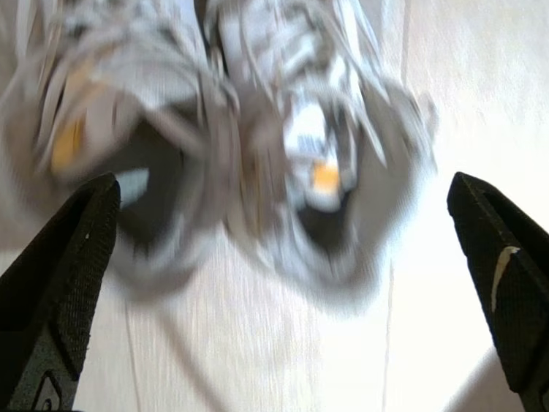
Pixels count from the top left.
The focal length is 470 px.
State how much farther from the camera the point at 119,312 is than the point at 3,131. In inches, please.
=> 2.2 in.
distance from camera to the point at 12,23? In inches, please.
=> 9.9 in.
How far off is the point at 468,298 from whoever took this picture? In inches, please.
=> 15.3 in.
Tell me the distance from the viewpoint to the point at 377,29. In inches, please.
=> 11.7 in.
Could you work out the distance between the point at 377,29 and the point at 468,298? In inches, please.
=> 8.8 in.
